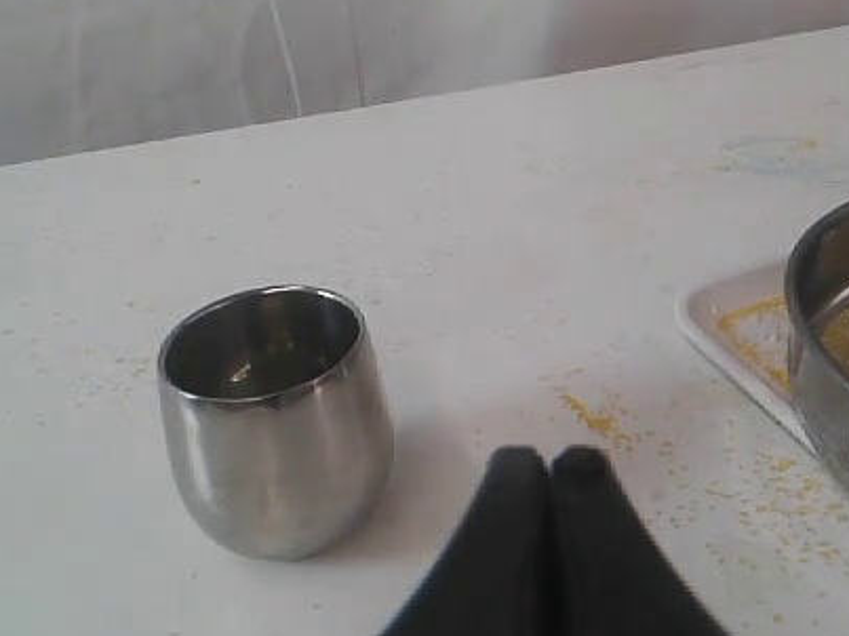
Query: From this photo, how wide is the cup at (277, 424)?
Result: 6.9 cm
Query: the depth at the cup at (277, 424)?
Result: Close to 32.1 cm.
